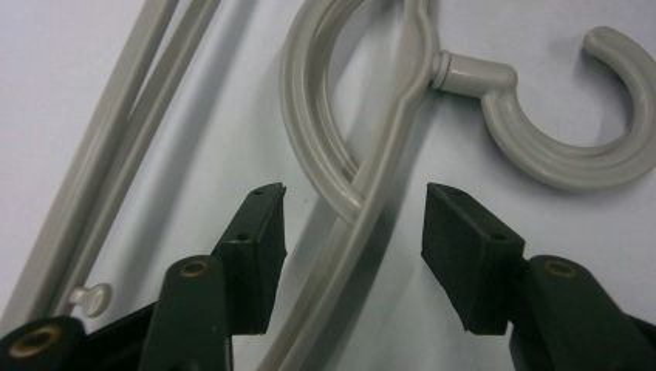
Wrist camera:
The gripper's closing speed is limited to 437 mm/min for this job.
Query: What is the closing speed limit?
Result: The closing speed limit is 437 mm/min.
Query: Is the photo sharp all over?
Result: No, it is a little soft and grainy in places.
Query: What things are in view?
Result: A grey plastic hanger, black gripper jaws, a white surface
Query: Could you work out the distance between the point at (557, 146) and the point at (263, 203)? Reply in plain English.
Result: ~10.9cm
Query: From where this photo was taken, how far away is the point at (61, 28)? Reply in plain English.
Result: Estimated at 17.6cm.
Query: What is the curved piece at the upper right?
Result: A grey hanger hook
